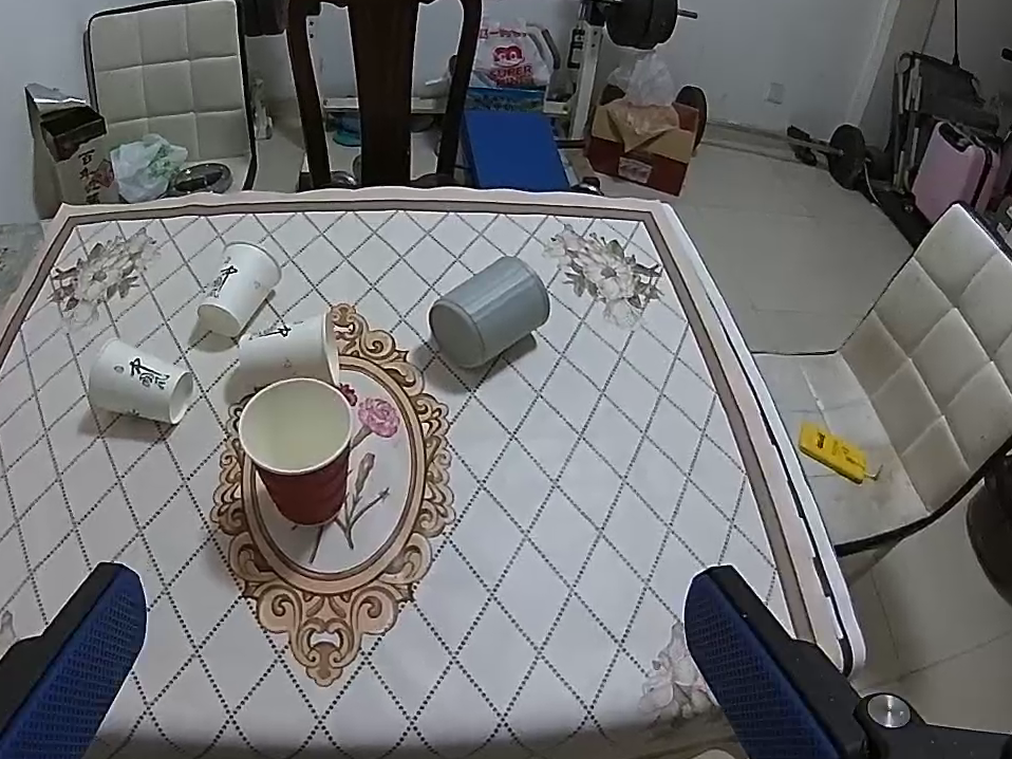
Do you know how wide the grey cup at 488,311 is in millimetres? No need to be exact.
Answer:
roughly 81 millimetres
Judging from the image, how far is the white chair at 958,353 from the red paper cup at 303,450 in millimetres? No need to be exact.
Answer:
roughly 1069 millimetres
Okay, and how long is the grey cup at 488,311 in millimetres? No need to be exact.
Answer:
roughly 128 millimetres
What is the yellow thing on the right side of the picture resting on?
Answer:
It is resting on the seat of a white padded chair.
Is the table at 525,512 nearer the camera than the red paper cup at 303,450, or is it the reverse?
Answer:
the red paper cup
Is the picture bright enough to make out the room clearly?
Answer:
Yes, the room is evenly lit and most things are easy to make out, though the image is slightly soft.
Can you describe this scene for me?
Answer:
A table with a patterned cloth holds several cups, some lying on their sides and one standing upright. Padded chairs and a dark wooden chair are around it, with weights, bags and boxes on the floor behind. Two blue and black gripper fingers reach in from the bottom corners.
